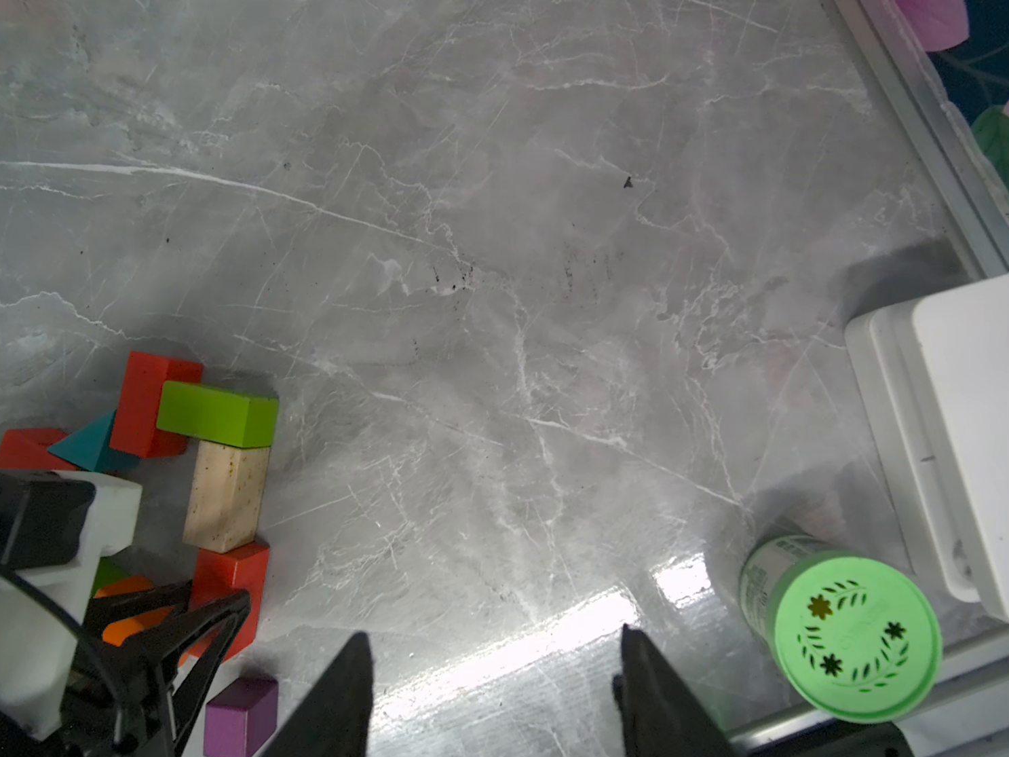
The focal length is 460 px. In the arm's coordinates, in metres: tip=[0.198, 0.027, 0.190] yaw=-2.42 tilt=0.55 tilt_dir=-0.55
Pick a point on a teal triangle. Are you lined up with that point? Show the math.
Teal triangle: pixel (91, 441)
Spot straight below the gripper: (533, 510)
Offset right in the picture: about -0.281 m
Offset up in the picture: about 0.037 m
Picture right, in the arm's axes = (cos(yaw), sin(yaw)) = (cos(-2.42), sin(-2.42)) = (-0.751, -0.661)
Picture up, in the arm's axes = (-sin(yaw), cos(yaw)) = (0.661, -0.751)
Move = offset right * picture right + offset up * picture up = -0.281 * (-0.751, -0.661) + 0.037 * (0.661, -0.751) = (0.235, 0.158) m
Target = tip + move = (0.198, 0.027) + (0.235, 0.158) = (0.433, 0.185) m
Distance to move = sqrt(0.235^2 + 0.158^2) = 0.283 m
Lined up (within 0.02 m)? 0.283 >= 0.02, so no
